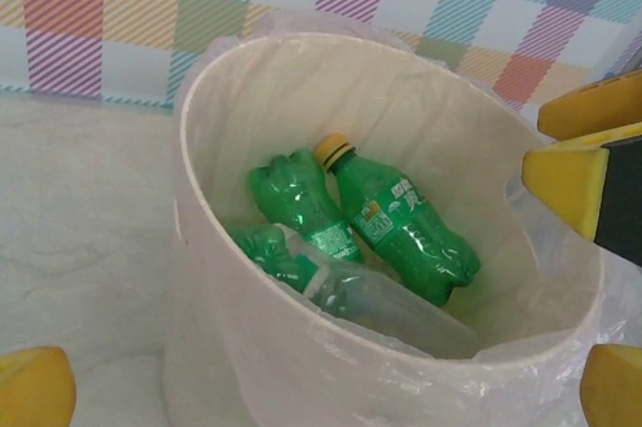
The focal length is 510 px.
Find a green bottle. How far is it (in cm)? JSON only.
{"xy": [388, 212], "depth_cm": 39.2}
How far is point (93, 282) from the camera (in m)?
0.502
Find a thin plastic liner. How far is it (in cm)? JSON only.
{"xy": [354, 410], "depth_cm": 20.2}
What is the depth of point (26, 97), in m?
0.647
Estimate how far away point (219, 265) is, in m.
0.222
